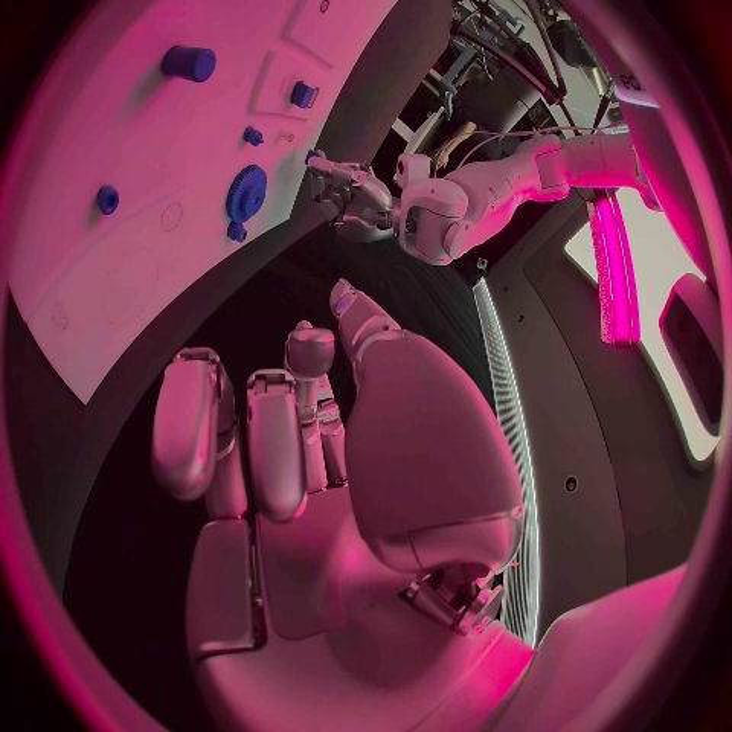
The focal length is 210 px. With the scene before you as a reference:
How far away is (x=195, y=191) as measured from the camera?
12.7cm

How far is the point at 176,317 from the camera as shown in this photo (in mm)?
200

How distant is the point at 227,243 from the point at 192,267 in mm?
60

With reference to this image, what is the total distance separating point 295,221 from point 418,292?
4.072 feet

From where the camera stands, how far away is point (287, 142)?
0.197 metres

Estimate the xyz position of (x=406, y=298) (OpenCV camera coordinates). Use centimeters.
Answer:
(30.4, -35.4, 130.0)

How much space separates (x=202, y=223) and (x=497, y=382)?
6.768 feet

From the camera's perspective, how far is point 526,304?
1717 millimetres

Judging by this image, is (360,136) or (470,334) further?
(470,334)

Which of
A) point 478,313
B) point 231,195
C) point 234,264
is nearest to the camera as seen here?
point 231,195

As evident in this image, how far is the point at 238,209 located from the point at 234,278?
0.137 meters

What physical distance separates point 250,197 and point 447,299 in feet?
6.359

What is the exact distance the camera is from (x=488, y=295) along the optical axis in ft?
7.894

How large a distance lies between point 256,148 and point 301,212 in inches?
9.70

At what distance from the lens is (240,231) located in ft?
0.693

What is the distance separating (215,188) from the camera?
14.8 centimetres

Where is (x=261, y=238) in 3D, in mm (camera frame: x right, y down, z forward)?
(-173, -179, 312)

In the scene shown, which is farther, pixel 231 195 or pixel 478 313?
pixel 478 313

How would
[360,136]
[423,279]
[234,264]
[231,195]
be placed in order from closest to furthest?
[231,195] < [234,264] < [360,136] < [423,279]

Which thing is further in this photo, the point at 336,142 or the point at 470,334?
the point at 470,334

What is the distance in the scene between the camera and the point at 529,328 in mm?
1559

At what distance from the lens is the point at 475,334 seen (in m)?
1.926

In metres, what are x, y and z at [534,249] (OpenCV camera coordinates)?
(2.234, -1.192, 1.915)
